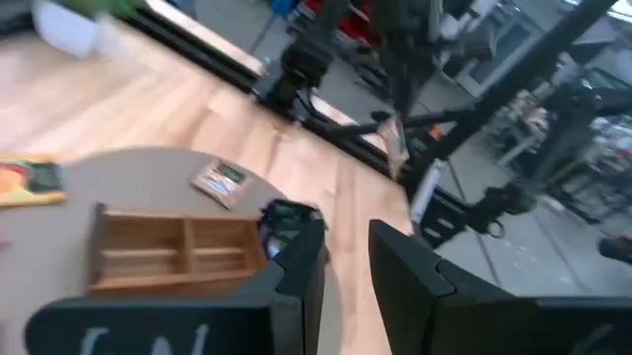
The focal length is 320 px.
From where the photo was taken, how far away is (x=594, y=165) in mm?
4226

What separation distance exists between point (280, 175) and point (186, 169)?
161 mm

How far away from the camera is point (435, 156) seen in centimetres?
72.3

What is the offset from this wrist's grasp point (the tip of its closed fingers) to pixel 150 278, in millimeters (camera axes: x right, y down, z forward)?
(-155, 66, 164)

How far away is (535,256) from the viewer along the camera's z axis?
3.29m

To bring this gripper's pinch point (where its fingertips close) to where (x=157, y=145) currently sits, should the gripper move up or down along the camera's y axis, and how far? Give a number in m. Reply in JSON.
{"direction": "up", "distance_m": 0.068}

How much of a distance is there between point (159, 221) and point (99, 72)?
30.5cm

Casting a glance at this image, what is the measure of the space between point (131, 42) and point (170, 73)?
0.09 meters

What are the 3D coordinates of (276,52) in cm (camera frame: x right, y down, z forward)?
(-41.1, -123.4, 307.8)

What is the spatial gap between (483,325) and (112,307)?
4.8cm

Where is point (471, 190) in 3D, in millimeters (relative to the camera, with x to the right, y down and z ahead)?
(1691, 116, 3520)

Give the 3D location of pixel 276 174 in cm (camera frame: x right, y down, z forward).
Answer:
(-7.1, -1.1, 54.5)

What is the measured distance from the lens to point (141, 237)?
0.32 m

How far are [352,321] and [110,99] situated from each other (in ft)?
1.50

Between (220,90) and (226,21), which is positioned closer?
(220,90)

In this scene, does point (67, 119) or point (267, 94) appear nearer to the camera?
point (67, 119)

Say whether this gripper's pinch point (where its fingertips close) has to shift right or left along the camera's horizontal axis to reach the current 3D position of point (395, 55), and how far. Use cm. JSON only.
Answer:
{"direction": "right", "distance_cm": 8.3}

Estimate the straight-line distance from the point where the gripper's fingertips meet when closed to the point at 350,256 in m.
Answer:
0.41

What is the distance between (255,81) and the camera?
2.265ft

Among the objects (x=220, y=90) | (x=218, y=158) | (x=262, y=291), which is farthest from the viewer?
(x=220, y=90)

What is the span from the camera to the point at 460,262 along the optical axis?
2370 millimetres

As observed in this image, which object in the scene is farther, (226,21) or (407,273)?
(226,21)

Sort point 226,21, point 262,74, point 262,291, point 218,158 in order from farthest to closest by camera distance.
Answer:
point 226,21 → point 262,74 → point 218,158 → point 262,291

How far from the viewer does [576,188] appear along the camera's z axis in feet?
14.50

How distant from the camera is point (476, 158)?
450.8 cm

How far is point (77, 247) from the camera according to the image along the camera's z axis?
0.30m

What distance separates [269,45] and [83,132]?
3.00 m
